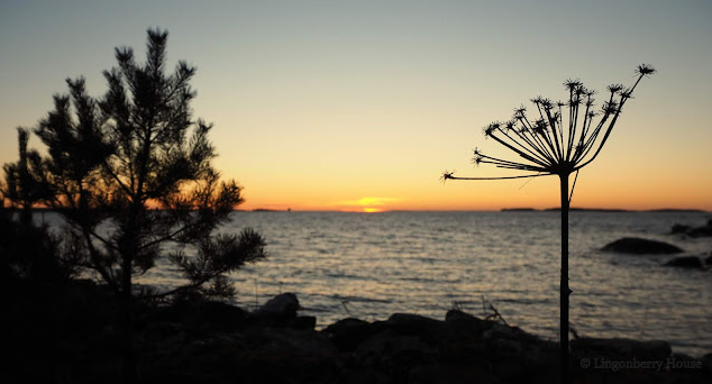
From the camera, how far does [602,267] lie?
37.4 meters

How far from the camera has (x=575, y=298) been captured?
2455 centimetres

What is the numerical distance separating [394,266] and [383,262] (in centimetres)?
328

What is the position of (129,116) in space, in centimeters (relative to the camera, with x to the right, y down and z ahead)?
(-428, -143, 833)

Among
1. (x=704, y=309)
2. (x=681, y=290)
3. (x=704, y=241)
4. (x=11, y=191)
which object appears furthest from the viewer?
(x=704, y=241)

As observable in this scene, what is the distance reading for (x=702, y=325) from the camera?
727 inches

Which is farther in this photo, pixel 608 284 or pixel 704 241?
pixel 704 241

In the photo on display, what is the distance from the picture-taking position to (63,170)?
309 inches

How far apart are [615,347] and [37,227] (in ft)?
42.8

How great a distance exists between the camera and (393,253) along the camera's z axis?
48559 mm

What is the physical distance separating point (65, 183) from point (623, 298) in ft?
88.3

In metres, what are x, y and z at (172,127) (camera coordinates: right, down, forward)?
(-3.58, -1.26, 8.59)

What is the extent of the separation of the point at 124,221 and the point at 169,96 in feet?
8.34

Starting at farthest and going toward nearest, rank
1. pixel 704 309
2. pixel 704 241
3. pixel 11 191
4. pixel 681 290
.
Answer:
pixel 704 241 → pixel 681 290 → pixel 704 309 → pixel 11 191

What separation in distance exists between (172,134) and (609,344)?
11.8 m

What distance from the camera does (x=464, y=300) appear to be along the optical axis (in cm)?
2447

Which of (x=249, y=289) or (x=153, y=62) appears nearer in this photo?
(x=153, y=62)

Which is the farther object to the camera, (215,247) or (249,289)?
(249,289)

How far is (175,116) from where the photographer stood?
858cm

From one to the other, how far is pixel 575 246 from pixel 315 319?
51867mm

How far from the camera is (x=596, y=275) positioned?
32989mm

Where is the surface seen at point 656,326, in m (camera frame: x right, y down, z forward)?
(12.76, 5.70, 18.64)

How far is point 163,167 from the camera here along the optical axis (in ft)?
27.4
